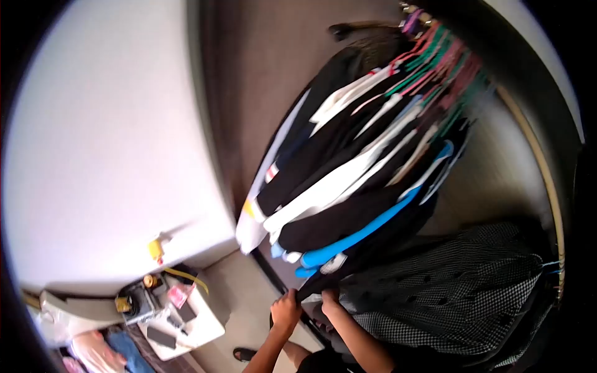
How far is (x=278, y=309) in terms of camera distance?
0.458m

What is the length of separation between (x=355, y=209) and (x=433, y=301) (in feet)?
1.452

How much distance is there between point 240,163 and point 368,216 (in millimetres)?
273

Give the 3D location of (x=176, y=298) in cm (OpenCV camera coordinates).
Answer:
(-53.3, 47.0, 62.5)

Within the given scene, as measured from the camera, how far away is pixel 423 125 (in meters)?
0.218

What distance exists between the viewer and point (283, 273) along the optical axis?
1.015 m

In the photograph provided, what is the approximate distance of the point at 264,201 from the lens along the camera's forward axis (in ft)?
1.241

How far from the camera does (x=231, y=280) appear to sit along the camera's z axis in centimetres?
120.7

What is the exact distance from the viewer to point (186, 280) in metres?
0.668

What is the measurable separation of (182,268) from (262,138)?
0.726 metres

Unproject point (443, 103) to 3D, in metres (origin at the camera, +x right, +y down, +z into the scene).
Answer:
(0.231, -0.140, 0.213)

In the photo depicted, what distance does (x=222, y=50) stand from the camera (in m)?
0.153

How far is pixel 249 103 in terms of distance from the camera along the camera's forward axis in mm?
266

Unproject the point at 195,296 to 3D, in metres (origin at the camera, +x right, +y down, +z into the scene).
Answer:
(-0.442, 0.455, 0.656)

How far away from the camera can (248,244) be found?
0.601m
